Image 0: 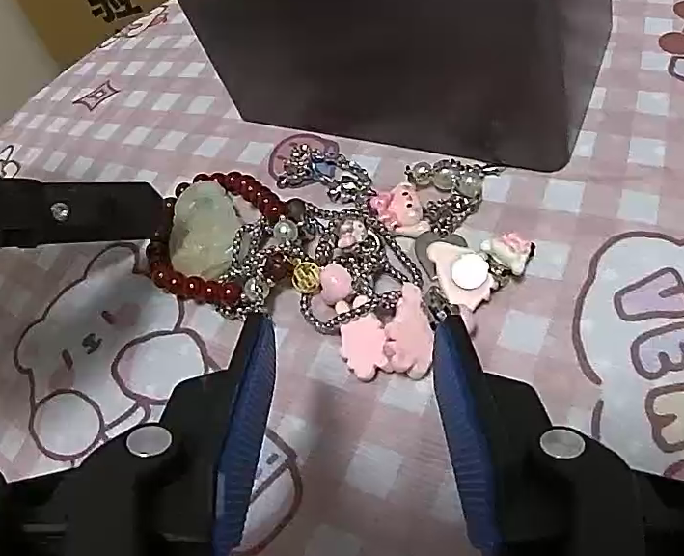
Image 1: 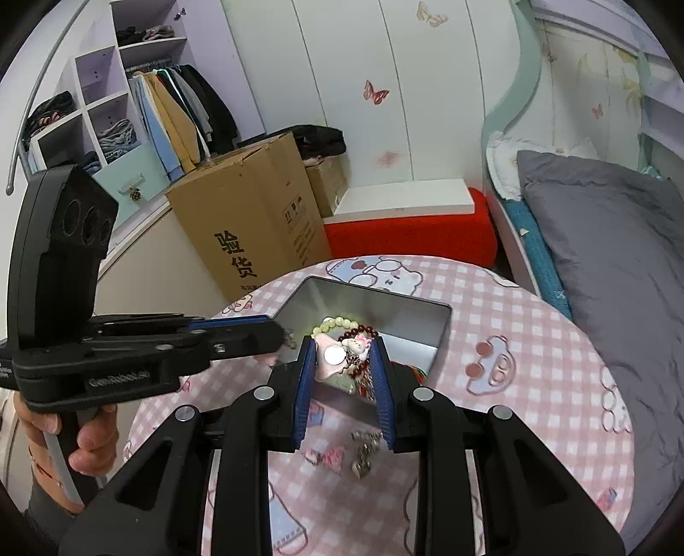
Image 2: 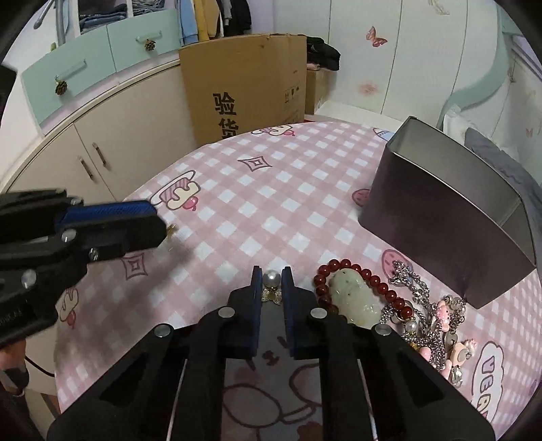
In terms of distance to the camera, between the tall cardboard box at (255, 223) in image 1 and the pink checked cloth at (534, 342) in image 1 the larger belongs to the tall cardboard box.
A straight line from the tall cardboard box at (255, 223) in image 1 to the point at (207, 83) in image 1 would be 91.0 centimeters long.
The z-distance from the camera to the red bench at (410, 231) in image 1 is 107.9 centimeters.
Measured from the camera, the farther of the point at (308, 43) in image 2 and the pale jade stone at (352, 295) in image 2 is the point at (308, 43) in image 2.
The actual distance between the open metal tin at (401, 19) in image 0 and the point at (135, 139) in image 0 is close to 15.6 centimeters.
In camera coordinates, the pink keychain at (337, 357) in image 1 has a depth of 11.4 centimeters.
